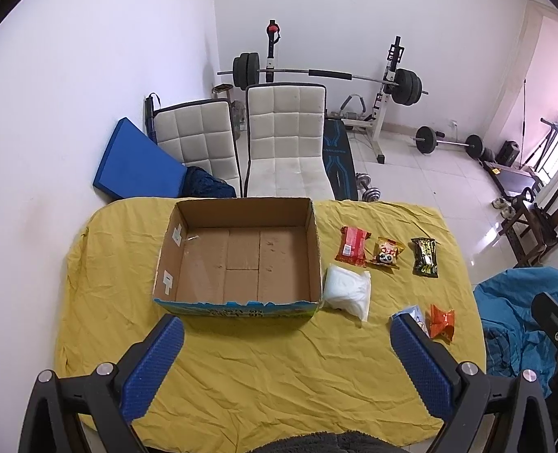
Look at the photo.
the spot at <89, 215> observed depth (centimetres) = 66.6
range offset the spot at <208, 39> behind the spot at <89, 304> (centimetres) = 102.5
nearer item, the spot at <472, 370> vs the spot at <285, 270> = spot at <472, 370>
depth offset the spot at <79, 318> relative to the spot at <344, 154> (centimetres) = -132.6
